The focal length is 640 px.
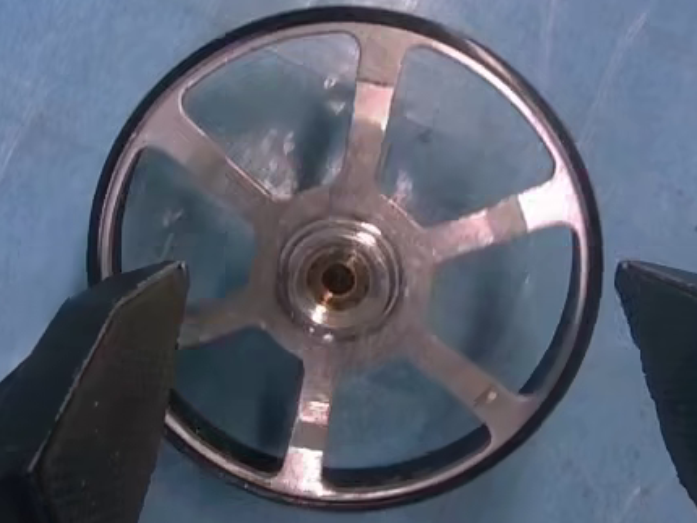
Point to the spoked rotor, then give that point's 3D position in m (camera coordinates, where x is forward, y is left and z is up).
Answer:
[344,258], at (0.101, 0.001, 0.001)

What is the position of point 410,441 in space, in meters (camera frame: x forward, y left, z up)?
(0.141, -0.013, -0.039)

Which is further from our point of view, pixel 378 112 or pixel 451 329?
pixel 451 329

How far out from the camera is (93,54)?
0.421 feet

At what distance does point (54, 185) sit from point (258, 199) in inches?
2.07

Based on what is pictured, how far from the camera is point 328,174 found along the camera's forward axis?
0.13m

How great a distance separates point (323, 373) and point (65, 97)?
0.08 metres

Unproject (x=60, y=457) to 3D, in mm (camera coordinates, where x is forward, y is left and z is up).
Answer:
(61, 28, -19)

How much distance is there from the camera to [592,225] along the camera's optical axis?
0.10m

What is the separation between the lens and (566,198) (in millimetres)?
102

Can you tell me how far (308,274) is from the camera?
102 mm

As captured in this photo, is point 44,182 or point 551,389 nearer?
point 551,389

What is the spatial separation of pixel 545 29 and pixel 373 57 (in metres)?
0.07

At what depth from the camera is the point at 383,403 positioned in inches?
5.46

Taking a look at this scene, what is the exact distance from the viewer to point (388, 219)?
100mm

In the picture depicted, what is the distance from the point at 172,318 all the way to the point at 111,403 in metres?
0.02

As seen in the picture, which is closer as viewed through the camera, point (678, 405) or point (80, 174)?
point (678, 405)

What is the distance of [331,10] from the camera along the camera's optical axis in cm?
9.7
